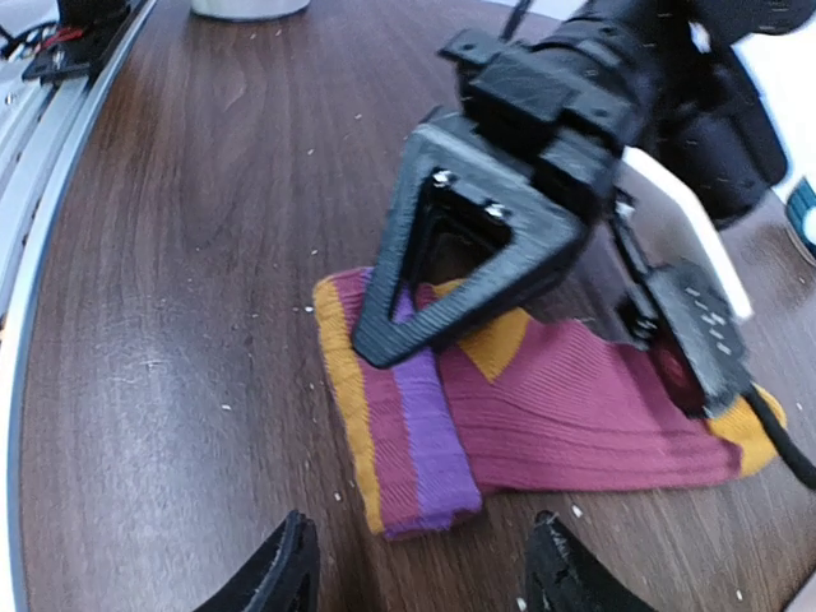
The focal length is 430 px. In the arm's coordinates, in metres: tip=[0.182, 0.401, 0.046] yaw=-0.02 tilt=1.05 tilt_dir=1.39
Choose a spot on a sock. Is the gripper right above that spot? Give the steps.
Sock: pixel (528, 407)
Where the gripper would land: (389, 543)
Gap right in the image ~ 0.053 m
Gap up in the image ~ 0.050 m
Image right, in the arm's axes = (cos(yaw), sin(yaw)) = (cos(-0.02), sin(-0.02)) = (1.000, -0.020)
Image up, in the arm's axes = (-sin(yaw), cos(yaw)) = (0.020, 1.000)
Move = gap right * image right + gap up * image up = 0.053 * (1.000, -0.020) + 0.050 * (0.020, 1.000) = (0.054, 0.049) m
Goal = tip + move = (0.182, 0.401) + (0.054, 0.049) = (0.236, 0.450) m
Distance to move = sqrt(0.054**2 + 0.049**2) = 0.073 m
Lined up (within 0.02 m)? 0.073 >= 0.02, so no
